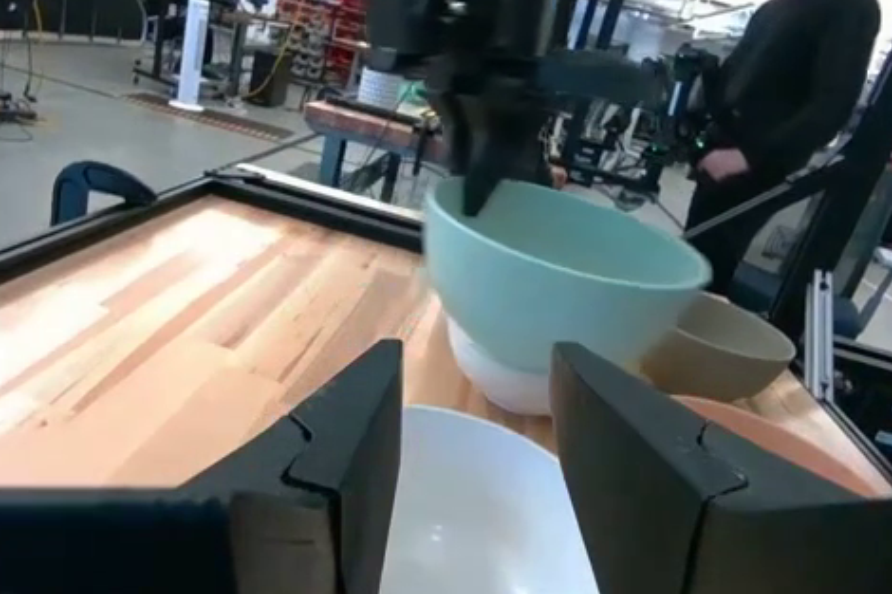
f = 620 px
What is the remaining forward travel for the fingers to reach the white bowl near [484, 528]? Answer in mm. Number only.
151
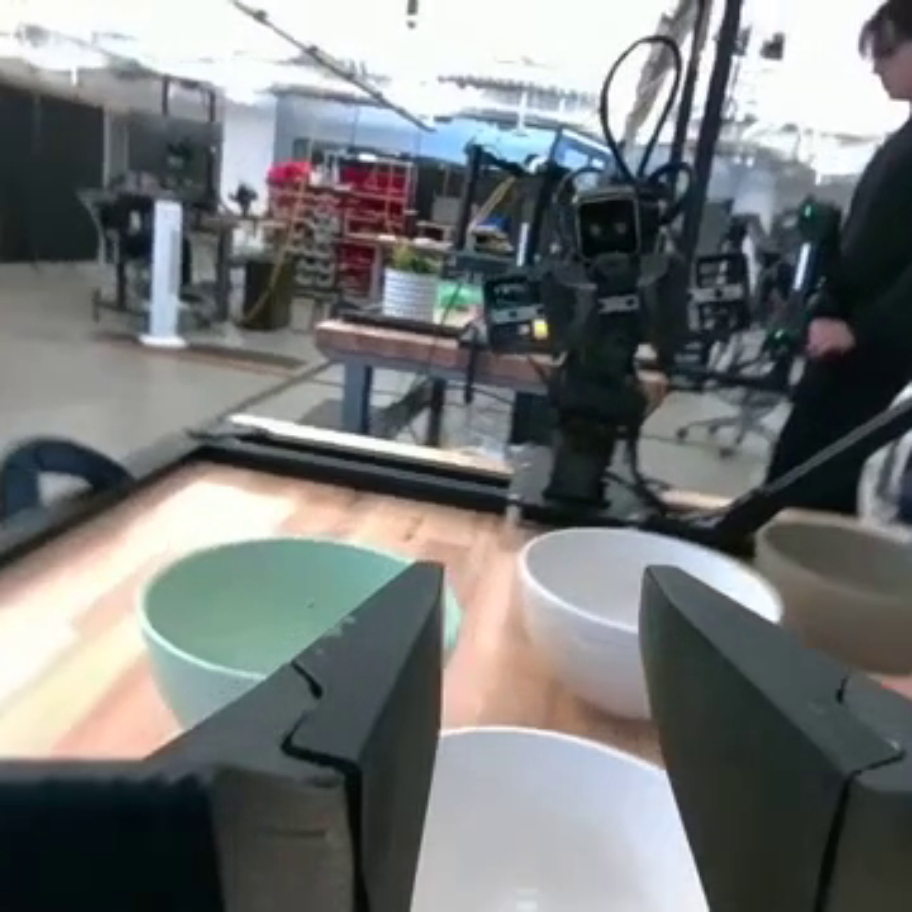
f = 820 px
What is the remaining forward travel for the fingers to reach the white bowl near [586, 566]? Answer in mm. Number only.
379
